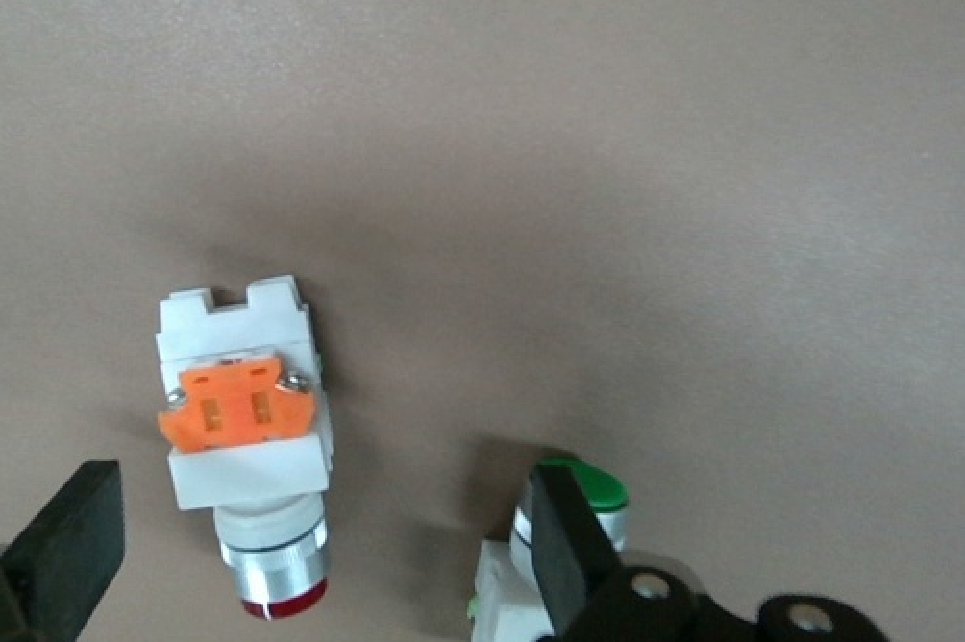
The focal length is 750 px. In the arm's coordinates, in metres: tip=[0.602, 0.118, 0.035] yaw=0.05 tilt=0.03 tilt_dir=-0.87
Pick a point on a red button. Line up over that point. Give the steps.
Red button: at (247, 441)
Going straight down, the gripper lands at: (329, 482)
Error right in the image ~ -0.018 m
Error up in the image ~ 0.011 m
Image right, in the arm's axes = (cos(yaw), sin(yaw)) = (cos(0.05), sin(0.05)) = (0.999, 0.050)
Image up, in the arm's axes = (-sin(yaw), cos(yaw)) = (-0.050, 0.999)
Move = error right * image right + error up * image up = -0.018 * (0.999, 0.050) + 0.011 * (-0.050, 0.999) = (-0.019, 0.010) m
New position = tip + move = (0.602, 0.118) + (-0.019, 0.010) = (0.583, 0.128) m
Distance to move = sqrt((-0.019)**2 + 0.010**2) = 0.021 m
Already lined up (within 0.02 m)? 0.021 >= 0.02, so no
